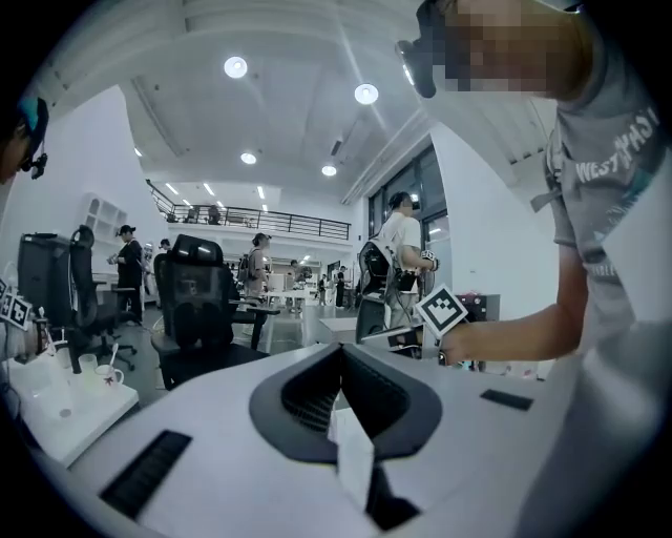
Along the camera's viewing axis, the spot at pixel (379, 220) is 5.34m out.
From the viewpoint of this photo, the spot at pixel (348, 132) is 3.83m away.
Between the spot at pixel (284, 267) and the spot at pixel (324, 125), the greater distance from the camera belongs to the spot at pixel (284, 267).
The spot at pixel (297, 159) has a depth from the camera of 4.92m.
